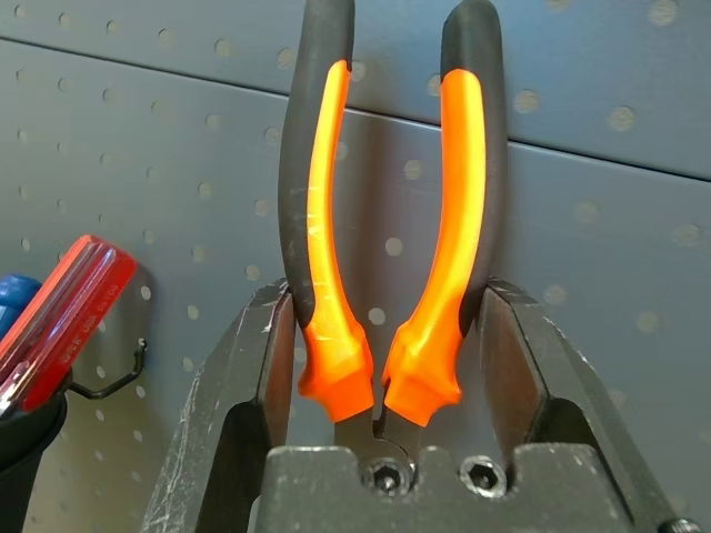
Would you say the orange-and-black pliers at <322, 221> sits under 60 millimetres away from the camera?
No.

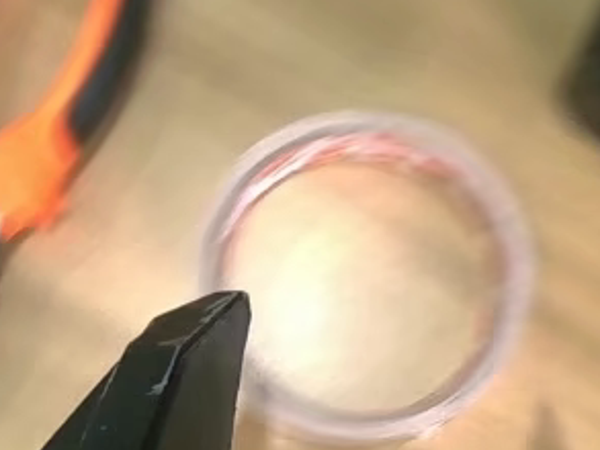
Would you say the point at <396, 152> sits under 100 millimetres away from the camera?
No.

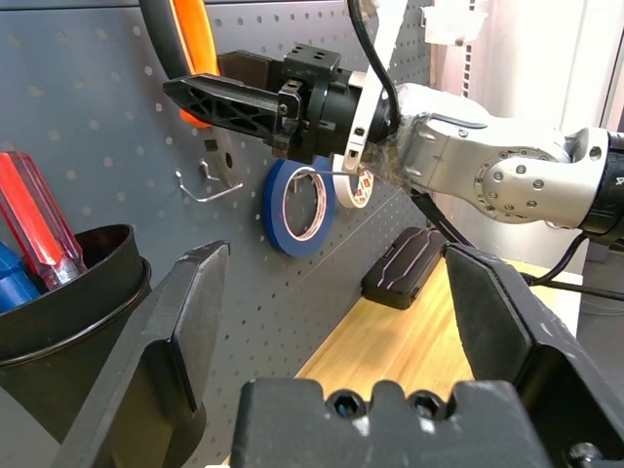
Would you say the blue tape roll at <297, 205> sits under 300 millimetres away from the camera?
No.

